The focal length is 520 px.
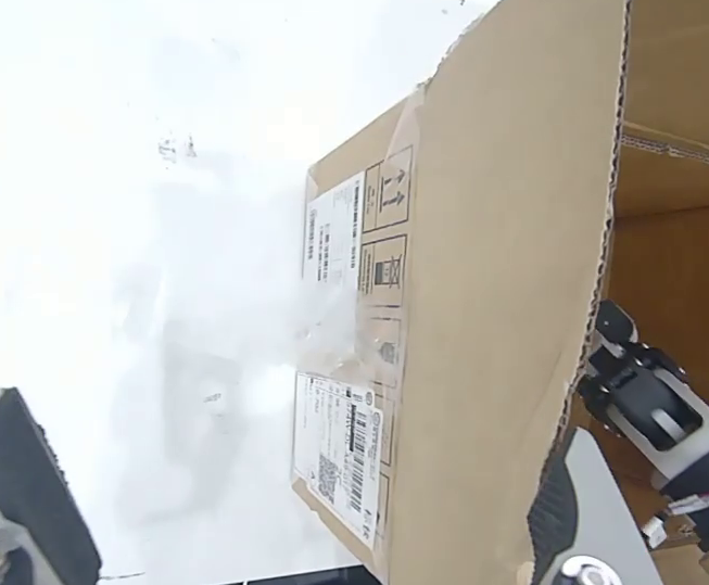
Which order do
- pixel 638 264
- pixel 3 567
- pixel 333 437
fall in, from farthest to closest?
pixel 638 264
pixel 333 437
pixel 3 567

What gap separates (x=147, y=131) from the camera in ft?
1.14

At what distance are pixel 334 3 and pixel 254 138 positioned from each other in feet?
0.36

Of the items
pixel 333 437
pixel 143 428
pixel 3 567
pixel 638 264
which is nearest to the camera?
pixel 3 567

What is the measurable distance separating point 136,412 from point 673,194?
1.340 feet

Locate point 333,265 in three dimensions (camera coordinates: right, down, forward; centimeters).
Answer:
(-1.3, -1.6, 32.2)

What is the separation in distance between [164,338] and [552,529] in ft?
0.98

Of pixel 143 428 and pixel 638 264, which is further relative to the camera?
pixel 638 264

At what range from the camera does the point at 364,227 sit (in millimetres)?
280

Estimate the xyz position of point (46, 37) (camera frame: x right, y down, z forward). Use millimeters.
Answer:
(-185, -154, 323)

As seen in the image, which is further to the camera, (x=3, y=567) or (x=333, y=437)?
(x=333, y=437)

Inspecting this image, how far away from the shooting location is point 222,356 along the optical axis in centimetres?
36.2

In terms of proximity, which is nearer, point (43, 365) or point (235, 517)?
point (43, 365)

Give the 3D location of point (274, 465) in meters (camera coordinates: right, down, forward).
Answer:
(-0.060, 0.129, 0.377)

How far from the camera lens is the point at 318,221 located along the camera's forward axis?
1.167ft

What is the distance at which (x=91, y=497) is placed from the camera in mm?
321

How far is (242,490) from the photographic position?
1.200 ft

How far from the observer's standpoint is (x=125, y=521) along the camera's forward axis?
0.33 meters

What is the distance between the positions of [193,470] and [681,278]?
406mm

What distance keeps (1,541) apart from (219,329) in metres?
0.29

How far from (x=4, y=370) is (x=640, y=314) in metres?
0.49

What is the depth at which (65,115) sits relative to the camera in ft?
1.07

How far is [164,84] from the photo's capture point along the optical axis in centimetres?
35.2
